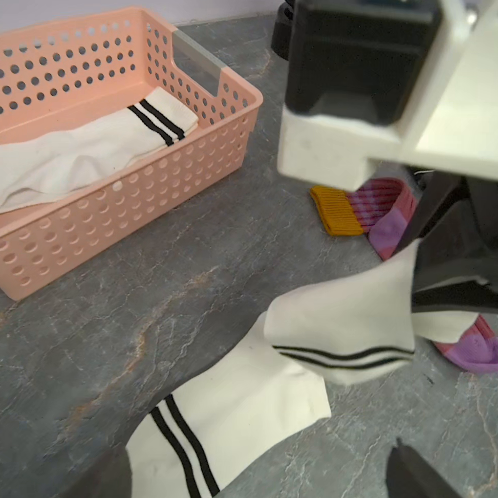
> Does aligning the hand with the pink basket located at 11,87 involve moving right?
No
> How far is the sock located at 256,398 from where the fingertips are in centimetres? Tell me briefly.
The fingertips are 18.5 cm from the sock located at 256,398.
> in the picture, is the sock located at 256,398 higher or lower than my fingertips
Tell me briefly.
In the picture, the sock located at 256,398 appears higher than the fingertips.
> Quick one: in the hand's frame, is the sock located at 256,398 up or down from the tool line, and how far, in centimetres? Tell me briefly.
It's 11.9 cm down in the gripper's frame.
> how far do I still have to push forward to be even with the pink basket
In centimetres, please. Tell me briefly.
34.1 cm.
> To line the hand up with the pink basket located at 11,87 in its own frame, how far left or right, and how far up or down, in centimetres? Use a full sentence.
The gripper should go 25.2 cm to the left and 8.8 cm up.
